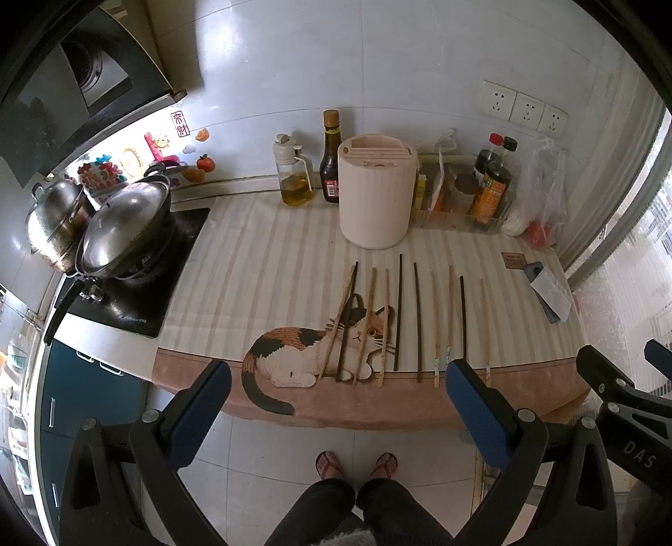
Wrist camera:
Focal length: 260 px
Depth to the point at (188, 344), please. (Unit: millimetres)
About 467 millimetres.
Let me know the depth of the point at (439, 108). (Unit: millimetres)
448 millimetres from the camera.
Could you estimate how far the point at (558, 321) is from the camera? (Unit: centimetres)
The depth is 44.1 centimetres.
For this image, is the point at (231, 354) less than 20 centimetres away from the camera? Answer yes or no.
no
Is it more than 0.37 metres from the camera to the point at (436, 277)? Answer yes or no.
yes
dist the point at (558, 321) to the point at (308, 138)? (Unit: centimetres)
About 74.7 centimetres apart.
